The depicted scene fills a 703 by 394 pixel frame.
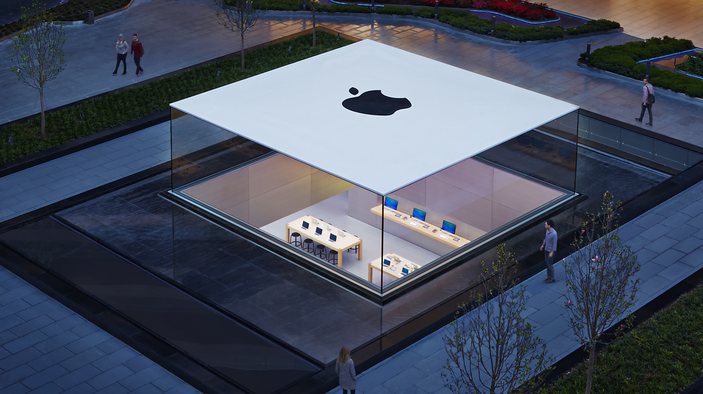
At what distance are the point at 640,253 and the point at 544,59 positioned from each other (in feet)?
38.8

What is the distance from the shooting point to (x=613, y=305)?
38.4 feet

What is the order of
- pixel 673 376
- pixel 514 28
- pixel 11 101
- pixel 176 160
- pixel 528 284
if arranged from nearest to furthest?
1. pixel 673 376
2. pixel 528 284
3. pixel 176 160
4. pixel 11 101
5. pixel 514 28

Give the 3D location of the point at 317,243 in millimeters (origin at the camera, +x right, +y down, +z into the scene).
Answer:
(-761, 1021, 18562)

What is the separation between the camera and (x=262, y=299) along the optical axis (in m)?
16.8

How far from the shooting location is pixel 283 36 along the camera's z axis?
98.3ft

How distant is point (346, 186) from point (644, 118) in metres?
9.69

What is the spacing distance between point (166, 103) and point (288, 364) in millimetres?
12160

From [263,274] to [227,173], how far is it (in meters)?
3.88

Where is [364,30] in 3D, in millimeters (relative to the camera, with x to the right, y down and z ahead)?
(469, -6064, 30594)

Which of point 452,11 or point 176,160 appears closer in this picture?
point 176,160

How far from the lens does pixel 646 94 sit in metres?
23.2

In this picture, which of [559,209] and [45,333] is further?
[559,209]

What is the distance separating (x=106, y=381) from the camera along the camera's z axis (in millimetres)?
14555

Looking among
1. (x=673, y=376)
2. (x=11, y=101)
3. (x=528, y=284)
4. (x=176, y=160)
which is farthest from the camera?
(x=11, y=101)

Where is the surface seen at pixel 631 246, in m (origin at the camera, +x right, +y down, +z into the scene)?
(6.11, 1.09, 18.27)

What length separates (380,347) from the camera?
50.4 ft

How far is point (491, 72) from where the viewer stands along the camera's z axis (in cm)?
2723

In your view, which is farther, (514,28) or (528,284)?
(514,28)

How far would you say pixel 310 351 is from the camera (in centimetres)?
1534

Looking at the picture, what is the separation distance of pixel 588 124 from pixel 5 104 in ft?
55.3

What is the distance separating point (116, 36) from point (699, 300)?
2148cm

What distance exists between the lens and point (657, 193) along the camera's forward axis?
20.3 meters
